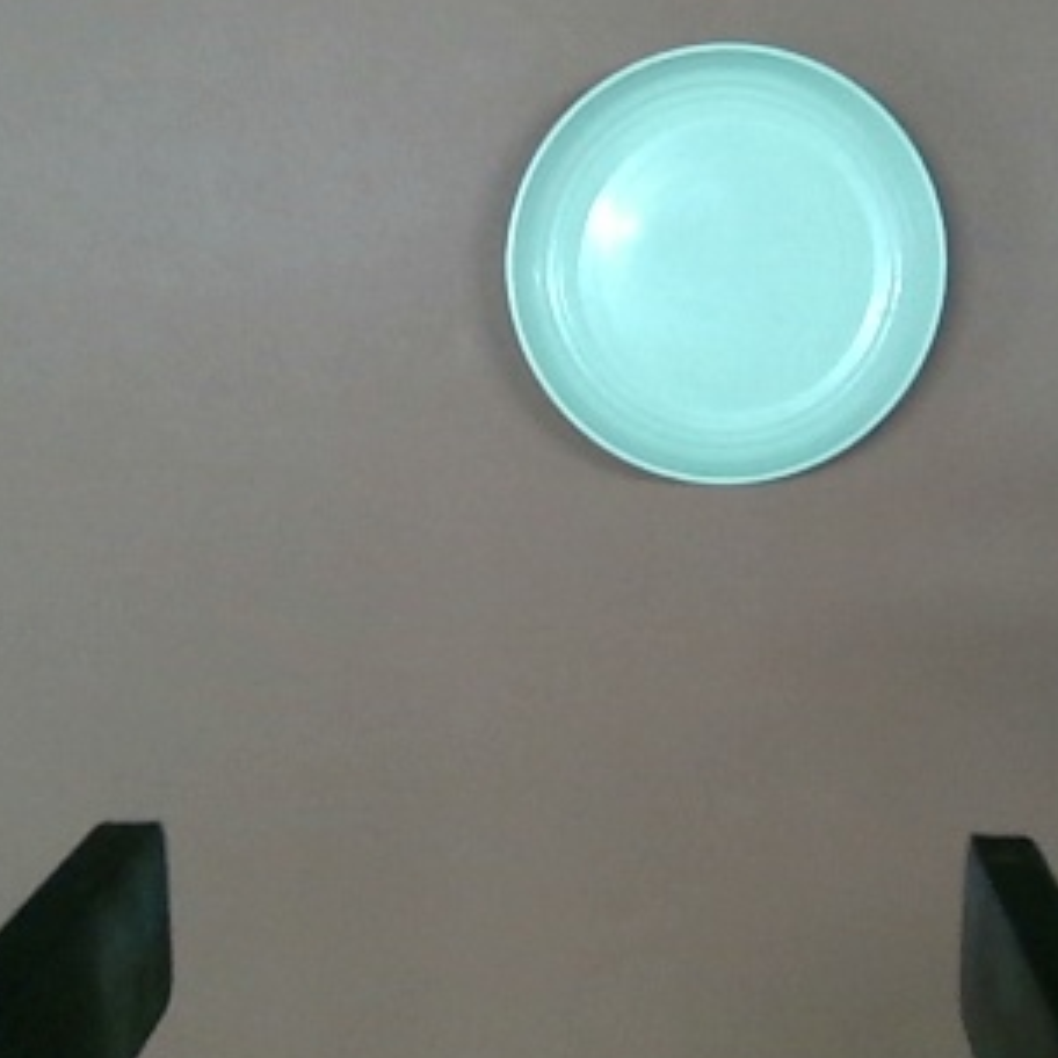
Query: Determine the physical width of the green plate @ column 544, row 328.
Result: 20.1 centimetres.
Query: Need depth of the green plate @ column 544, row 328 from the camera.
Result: 62.6 centimetres.
